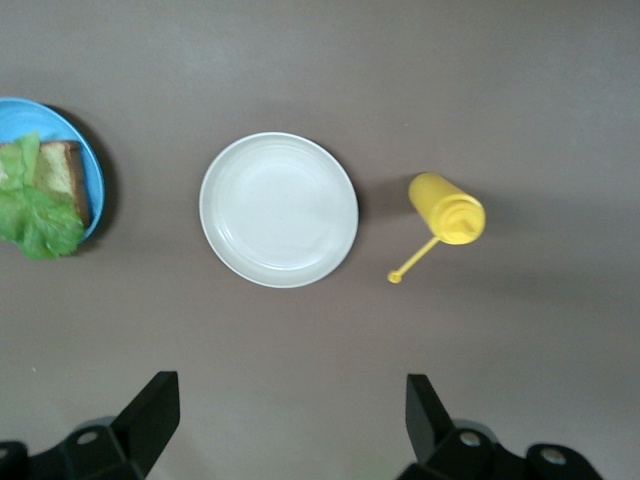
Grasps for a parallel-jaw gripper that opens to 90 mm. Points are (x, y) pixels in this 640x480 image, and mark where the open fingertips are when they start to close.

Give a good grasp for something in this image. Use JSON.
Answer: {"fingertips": [[421, 235], [481, 188]]}

